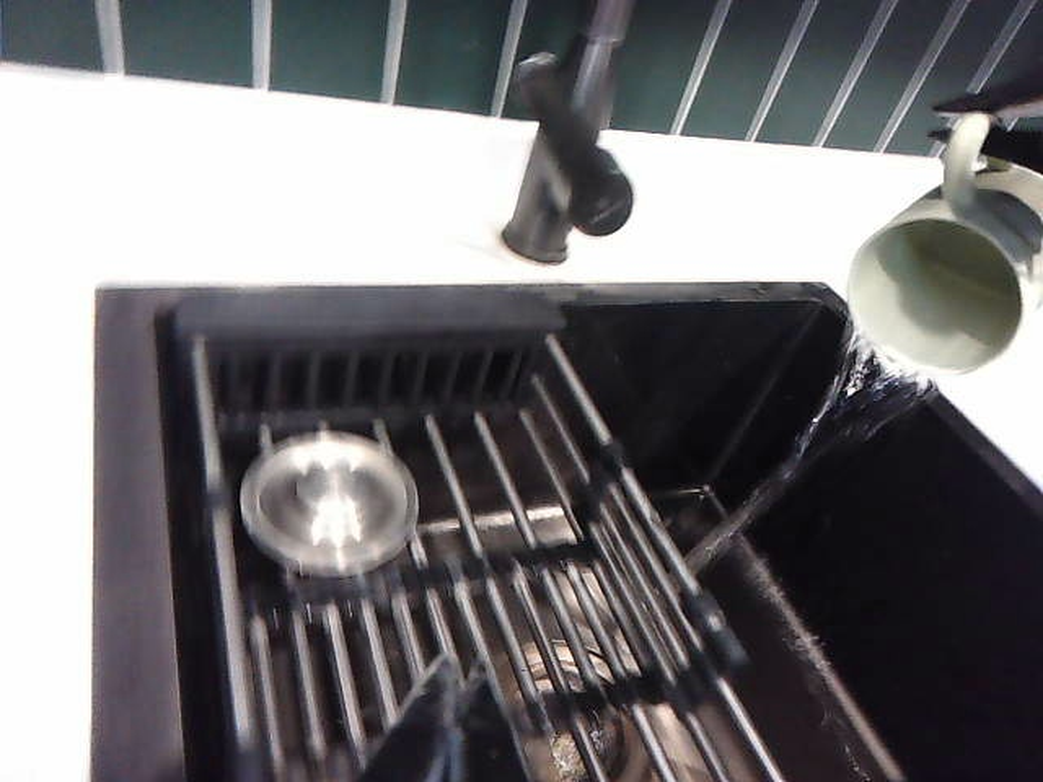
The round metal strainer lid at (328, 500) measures 0.084m across.
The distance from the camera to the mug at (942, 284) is 0.405m.
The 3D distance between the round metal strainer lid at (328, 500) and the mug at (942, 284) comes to 0.345m.
